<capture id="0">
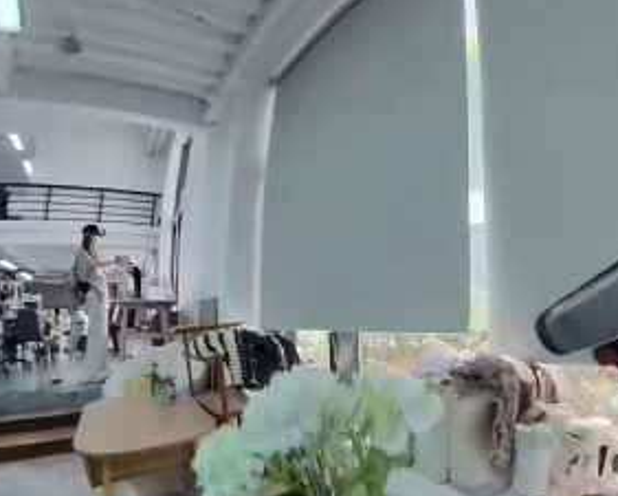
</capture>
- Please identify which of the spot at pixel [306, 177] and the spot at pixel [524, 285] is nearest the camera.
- the spot at pixel [524, 285]
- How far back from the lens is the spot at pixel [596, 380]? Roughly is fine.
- 23 inches
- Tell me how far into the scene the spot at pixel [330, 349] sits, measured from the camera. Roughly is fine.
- 62 inches
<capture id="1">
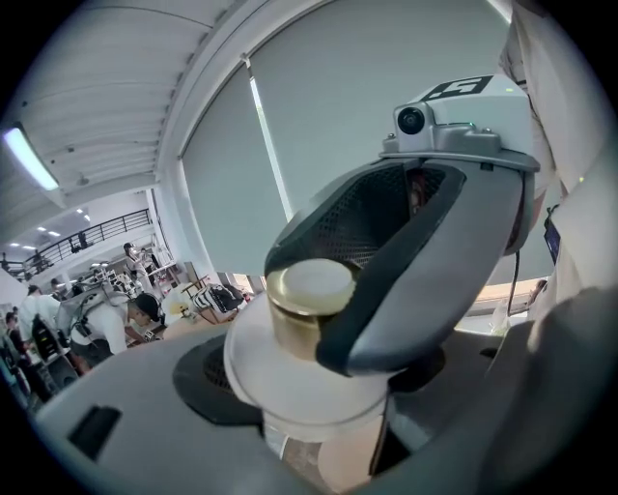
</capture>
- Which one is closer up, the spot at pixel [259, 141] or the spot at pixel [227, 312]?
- the spot at pixel [259, 141]
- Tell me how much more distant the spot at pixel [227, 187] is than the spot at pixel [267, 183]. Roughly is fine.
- 10 inches
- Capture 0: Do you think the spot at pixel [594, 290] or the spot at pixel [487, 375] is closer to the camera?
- the spot at pixel [594, 290]
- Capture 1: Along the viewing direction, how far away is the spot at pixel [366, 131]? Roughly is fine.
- 22 inches
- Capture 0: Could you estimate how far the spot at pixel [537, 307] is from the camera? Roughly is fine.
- 27 inches
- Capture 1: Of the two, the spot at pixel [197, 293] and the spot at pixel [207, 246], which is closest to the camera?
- the spot at pixel [197, 293]
